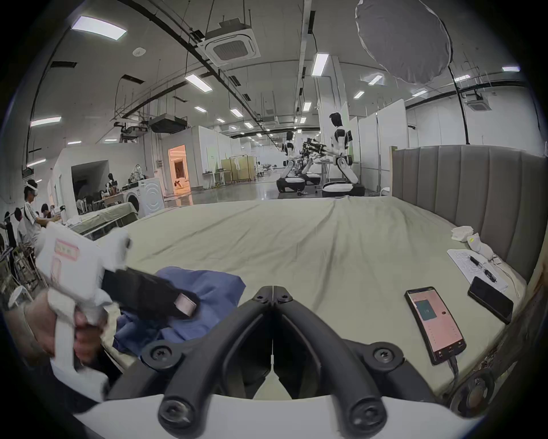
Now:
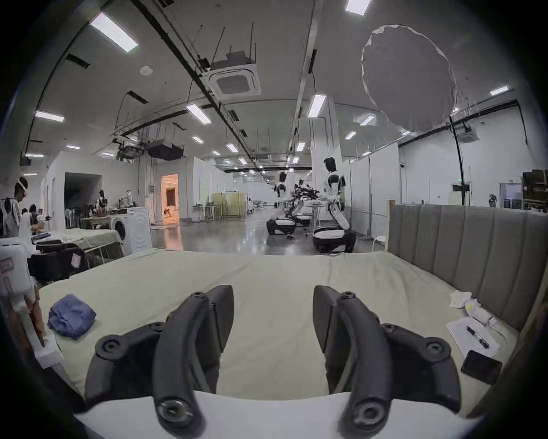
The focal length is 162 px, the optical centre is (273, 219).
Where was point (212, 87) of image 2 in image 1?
[209, 56]
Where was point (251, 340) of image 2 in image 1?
[253, 252]
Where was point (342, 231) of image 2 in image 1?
[351, 185]
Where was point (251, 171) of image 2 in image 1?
[258, 134]
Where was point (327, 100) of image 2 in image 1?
[331, 58]
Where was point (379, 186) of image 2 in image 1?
[387, 142]
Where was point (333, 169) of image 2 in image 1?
[339, 124]
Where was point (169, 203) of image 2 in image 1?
[178, 175]
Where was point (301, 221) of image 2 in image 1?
[311, 179]
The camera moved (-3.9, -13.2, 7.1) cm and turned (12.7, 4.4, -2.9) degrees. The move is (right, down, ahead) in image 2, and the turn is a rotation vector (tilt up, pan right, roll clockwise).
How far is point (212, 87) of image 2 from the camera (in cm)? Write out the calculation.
In image 1: (209, 56)
Lens distortion: too large to triangulate
Estimated depth ≈ 244.6 cm
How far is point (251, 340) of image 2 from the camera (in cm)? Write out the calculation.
In image 1: (253, 252)
Lens distortion: too large to triangulate
Estimated depth ≈ 34.8 cm
